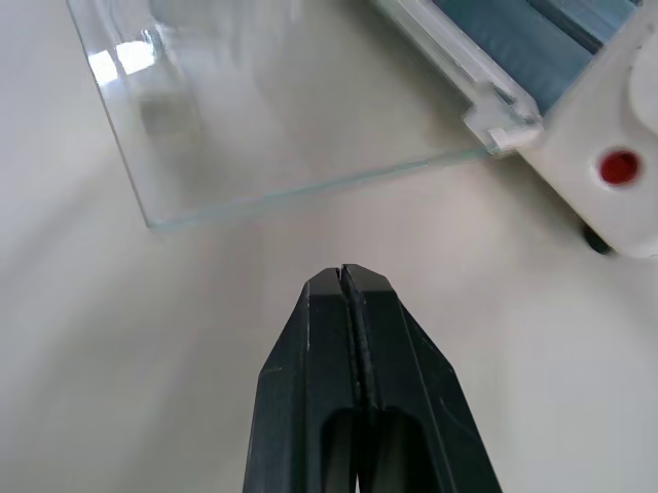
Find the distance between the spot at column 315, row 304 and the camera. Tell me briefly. The spot at column 315, row 304 sits 73 millimeters from the camera.
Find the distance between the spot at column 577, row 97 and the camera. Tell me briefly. The spot at column 577, row 97 sits 150 millimeters from the camera.
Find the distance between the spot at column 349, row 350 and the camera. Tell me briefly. The spot at column 349, row 350 sits 65 millimeters from the camera.
